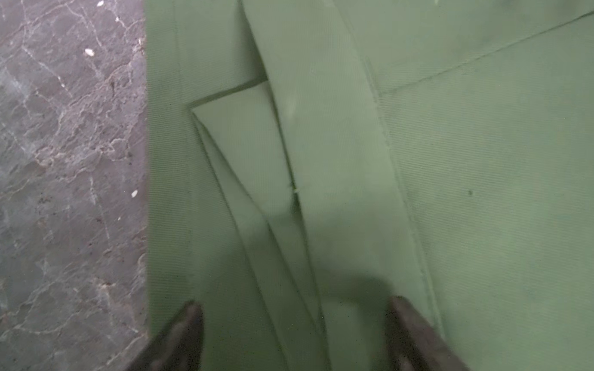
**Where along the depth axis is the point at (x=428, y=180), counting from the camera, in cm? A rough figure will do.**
It's about 11 centimetres away.

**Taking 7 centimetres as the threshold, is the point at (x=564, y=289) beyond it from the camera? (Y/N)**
Y.

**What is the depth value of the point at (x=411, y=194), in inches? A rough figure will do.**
The depth is 4 inches.

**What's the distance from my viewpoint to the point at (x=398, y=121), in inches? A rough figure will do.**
Estimated at 4 inches.

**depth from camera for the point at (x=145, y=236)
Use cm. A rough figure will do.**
Somewhere near 13 centimetres.

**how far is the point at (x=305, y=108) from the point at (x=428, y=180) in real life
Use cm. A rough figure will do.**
I get 5 centimetres.

